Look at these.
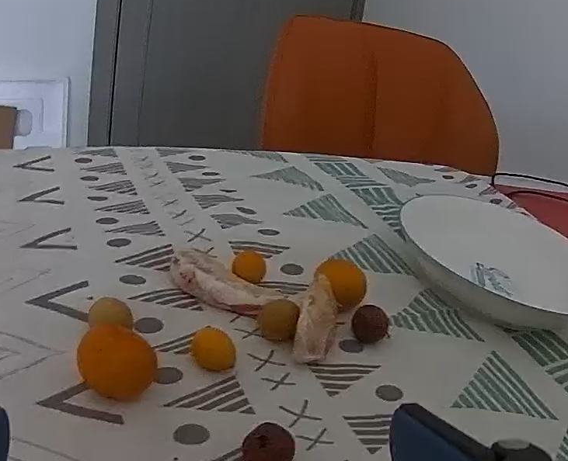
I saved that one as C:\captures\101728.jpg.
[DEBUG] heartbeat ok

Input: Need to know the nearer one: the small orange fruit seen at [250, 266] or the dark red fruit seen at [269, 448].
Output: The closer one is the dark red fruit.
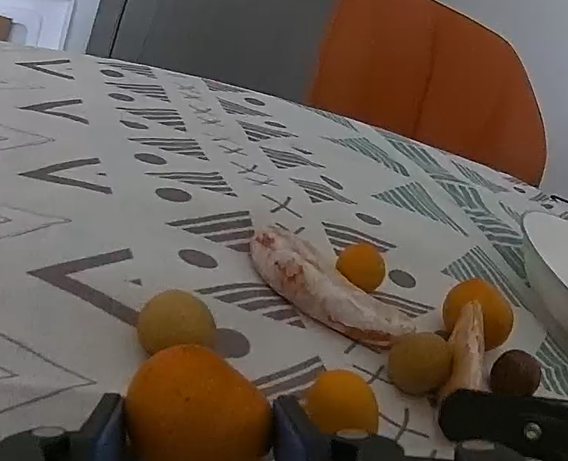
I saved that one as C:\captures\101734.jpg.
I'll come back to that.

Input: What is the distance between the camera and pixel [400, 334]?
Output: Its depth is about 0.242 m.
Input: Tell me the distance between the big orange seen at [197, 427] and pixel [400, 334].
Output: About 0.133 m apart.
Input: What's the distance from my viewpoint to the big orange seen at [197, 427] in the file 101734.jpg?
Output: 0.129 m, roughly.
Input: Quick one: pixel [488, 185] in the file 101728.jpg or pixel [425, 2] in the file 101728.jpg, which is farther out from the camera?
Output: pixel [425, 2] in the file 101728.jpg
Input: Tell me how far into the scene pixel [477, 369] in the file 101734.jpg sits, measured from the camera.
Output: Roughly 0.215 m.
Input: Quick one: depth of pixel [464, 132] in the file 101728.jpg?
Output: 1.010 m or so.
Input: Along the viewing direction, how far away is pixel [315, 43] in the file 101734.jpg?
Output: Close to 1.746 m.
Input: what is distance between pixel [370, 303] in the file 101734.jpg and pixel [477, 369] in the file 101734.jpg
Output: About 0.055 m.
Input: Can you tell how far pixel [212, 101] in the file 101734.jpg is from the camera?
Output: It's 0.441 m away.
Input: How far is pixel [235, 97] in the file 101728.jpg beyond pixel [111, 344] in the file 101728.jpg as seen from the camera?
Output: Close to 1.582 m.
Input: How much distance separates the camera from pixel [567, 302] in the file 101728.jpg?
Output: Maybe 0.460 m.
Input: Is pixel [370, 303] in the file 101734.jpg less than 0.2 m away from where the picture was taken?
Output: no
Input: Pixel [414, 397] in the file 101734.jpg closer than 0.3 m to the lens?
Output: yes
